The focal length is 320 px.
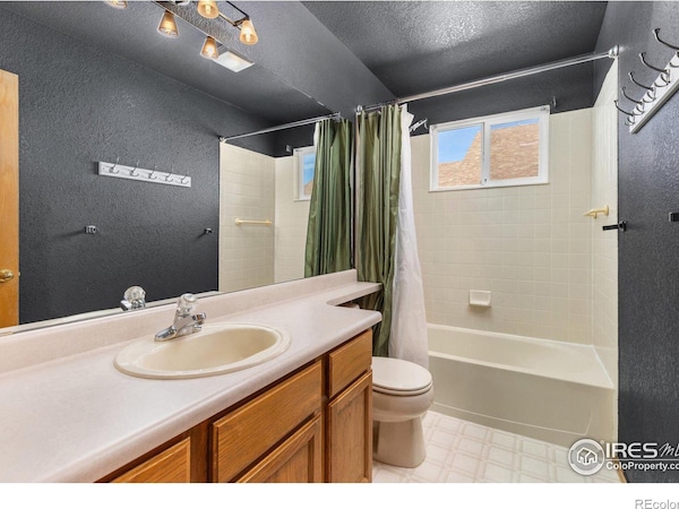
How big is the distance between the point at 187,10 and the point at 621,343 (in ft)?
8.10

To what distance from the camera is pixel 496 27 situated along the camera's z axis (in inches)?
78.4

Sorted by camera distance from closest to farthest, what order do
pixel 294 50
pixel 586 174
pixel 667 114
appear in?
pixel 667 114, pixel 294 50, pixel 586 174

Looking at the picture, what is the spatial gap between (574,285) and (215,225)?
2464 millimetres

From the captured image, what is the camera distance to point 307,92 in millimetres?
1996

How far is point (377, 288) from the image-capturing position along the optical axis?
2200 mm

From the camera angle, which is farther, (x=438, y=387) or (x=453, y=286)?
(x=453, y=286)

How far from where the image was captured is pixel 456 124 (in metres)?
2.69

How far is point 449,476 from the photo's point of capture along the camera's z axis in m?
1.60

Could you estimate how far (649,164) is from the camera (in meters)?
1.19

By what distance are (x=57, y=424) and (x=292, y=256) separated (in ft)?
4.48

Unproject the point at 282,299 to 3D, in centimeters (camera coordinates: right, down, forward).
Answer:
(-31, 24, 173)

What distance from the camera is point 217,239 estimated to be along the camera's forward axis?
147cm

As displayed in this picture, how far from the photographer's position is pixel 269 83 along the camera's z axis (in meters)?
1.72

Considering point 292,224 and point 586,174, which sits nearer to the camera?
point 292,224

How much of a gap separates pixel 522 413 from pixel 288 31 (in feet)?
8.64

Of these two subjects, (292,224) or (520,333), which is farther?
(520,333)

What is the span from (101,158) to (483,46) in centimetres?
238

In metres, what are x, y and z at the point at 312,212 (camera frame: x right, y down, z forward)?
(-0.17, -0.27, 2.06)

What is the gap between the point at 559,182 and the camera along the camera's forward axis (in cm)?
235

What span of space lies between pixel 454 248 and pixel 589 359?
1195mm

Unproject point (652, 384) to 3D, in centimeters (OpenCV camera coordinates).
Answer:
(116, 48, 116)

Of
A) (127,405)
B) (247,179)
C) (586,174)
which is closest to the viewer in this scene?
(127,405)
